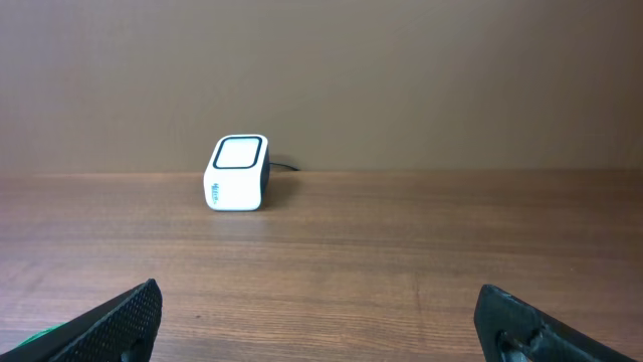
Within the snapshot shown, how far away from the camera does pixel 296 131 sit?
616 millimetres

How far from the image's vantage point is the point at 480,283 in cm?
35.1

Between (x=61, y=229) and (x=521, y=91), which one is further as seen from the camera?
(x=521, y=91)

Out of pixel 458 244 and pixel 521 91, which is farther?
pixel 521 91

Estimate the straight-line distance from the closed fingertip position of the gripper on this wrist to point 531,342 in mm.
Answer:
53

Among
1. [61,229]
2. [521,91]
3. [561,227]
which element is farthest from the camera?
[521,91]

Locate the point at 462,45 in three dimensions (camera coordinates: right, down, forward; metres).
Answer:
(0.235, -0.219, 0.529)

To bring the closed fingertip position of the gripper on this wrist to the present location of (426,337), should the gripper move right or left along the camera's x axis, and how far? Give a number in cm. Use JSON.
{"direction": "right", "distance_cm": 9.8}

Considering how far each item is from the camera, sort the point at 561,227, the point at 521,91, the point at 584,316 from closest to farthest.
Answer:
the point at 584,316
the point at 561,227
the point at 521,91

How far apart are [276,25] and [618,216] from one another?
23.08 inches

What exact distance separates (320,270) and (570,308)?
252mm

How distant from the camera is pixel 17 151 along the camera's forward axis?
2.258 ft

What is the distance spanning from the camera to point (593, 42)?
0.51 meters

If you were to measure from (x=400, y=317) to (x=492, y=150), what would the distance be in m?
0.42

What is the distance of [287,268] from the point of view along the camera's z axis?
0.39 meters

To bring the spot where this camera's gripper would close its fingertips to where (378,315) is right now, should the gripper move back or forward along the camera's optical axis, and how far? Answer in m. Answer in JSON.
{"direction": "forward", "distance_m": 0.223}

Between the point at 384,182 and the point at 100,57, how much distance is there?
0.56 meters

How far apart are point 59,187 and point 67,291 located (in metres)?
0.36

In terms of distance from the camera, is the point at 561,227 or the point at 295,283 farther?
the point at 561,227

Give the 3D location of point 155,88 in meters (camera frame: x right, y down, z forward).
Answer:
(-0.304, -0.169, 0.603)

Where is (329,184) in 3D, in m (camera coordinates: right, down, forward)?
(0.019, 0.008, 0.588)

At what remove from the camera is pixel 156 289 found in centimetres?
9.3

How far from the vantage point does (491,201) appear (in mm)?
507

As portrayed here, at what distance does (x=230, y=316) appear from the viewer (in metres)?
0.33

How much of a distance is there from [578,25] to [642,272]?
0.38 metres

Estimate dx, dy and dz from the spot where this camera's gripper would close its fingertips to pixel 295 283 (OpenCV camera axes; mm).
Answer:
(-25, 80, 270)

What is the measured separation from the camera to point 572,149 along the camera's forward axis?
0.59 metres
